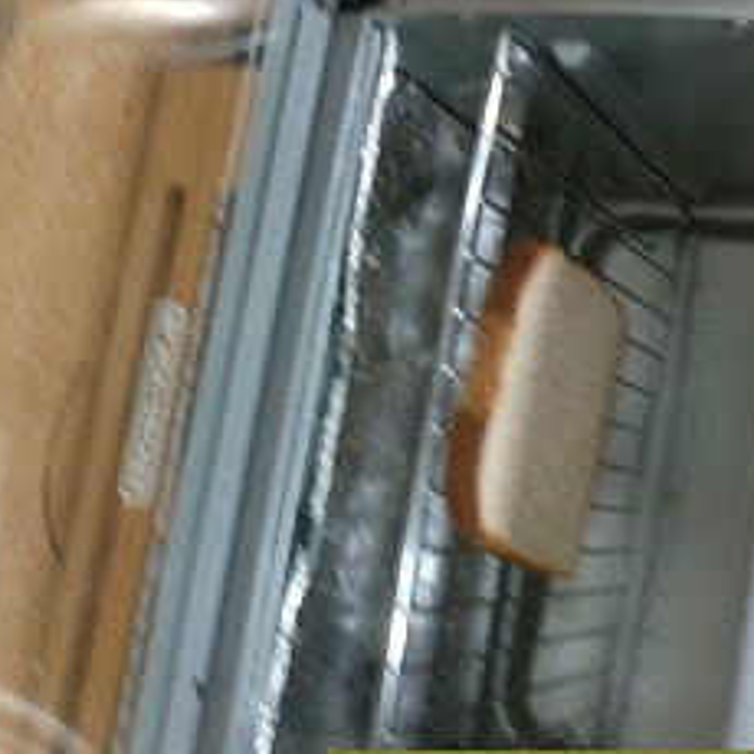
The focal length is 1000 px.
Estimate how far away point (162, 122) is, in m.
0.371
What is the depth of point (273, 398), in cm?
33.2
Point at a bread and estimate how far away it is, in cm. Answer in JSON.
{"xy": [529, 434], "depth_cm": 32.8}
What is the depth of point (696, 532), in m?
0.478
